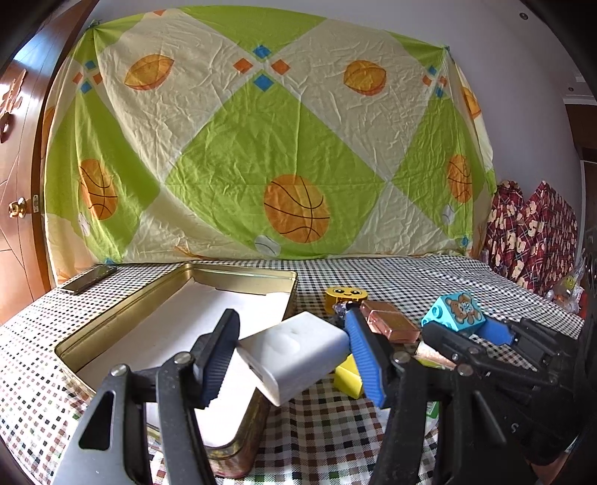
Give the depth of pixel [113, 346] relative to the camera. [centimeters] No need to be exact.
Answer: Looks like 19 cm.
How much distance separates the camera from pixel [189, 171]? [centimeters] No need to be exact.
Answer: About 44 cm from the camera.
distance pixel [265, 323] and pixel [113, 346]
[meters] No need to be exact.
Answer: About 0.20 m.
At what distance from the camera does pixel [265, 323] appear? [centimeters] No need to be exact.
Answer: Approximately 28 cm.
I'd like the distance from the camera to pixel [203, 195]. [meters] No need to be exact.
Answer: Looks like 0.47 m.
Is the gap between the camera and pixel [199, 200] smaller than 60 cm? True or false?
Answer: true
